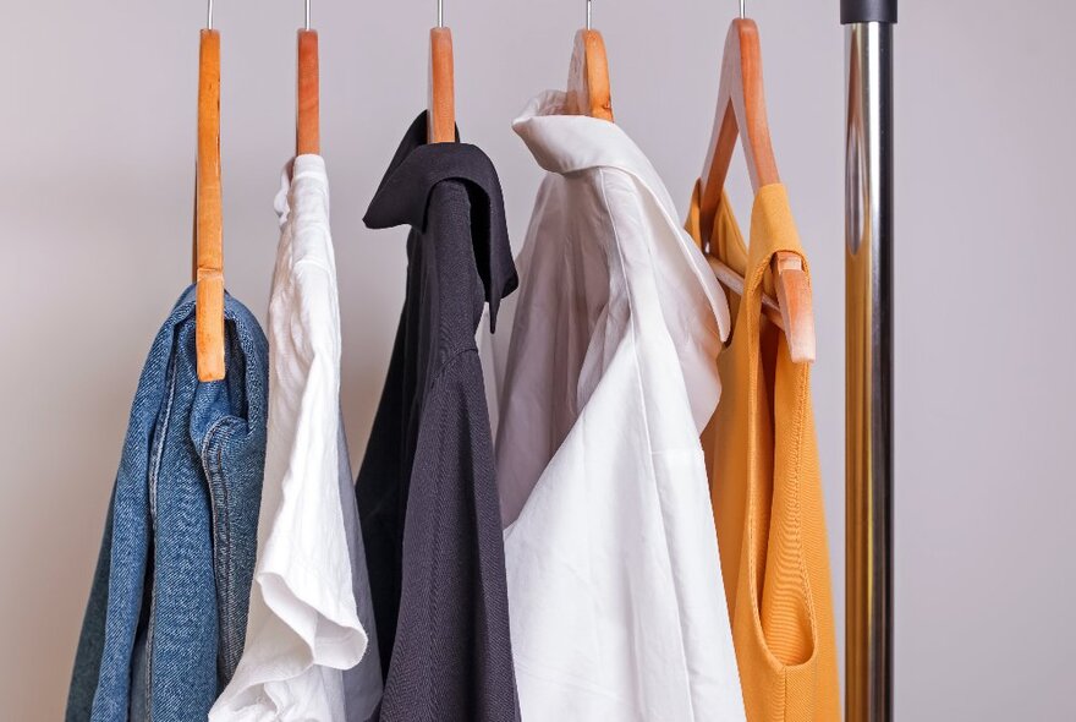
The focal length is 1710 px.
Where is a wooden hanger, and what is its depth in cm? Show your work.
Pixel: (209, 215)
Endpoints: (209, 6), (209, 377)
Size in pixels = 377 - 6 = 371 px
Physical size ≈ 18.2 cm
Distance from the camera = focal length · physical size / size in pixels = 1710 · 18.2 / 371 = 83.9 cm
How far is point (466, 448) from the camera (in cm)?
77.7
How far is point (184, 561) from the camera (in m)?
0.816
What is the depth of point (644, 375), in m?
0.824
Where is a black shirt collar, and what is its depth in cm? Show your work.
Pixel: (417, 191)
Endpoints: (400, 145), (517, 284)
Size in pixels = √((517 - 400)² + (284 - 145)²) = 182 px
Physical size ≈ 8.8 cm
Distance from the camera = focal length · physical size / size in pixels = 1710 · 8.8 / 182 = 82.7 cm
